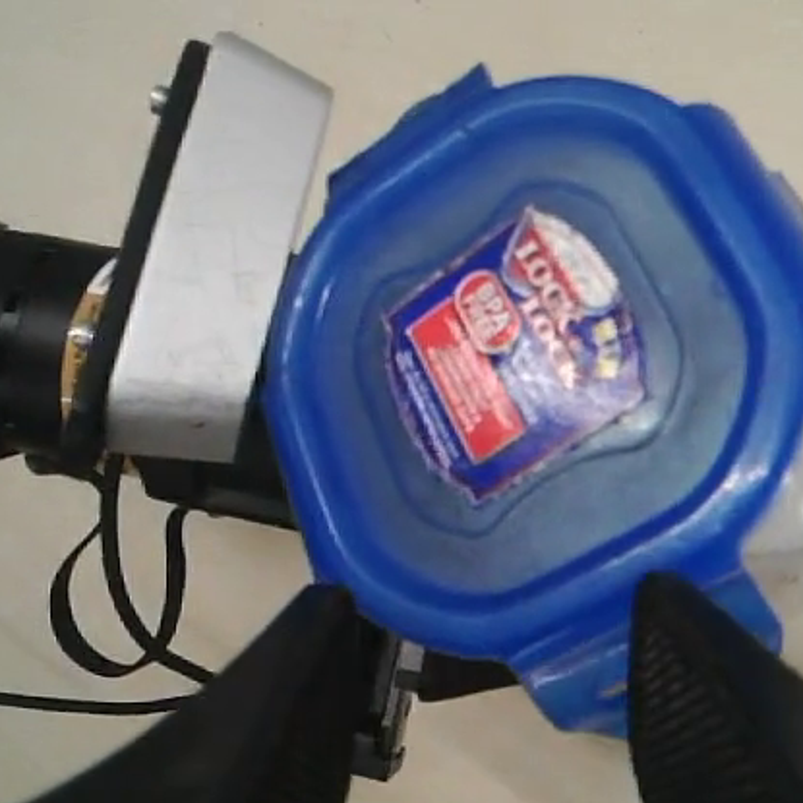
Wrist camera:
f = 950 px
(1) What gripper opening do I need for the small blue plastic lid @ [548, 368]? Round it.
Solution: About 8cm, judging by the image.
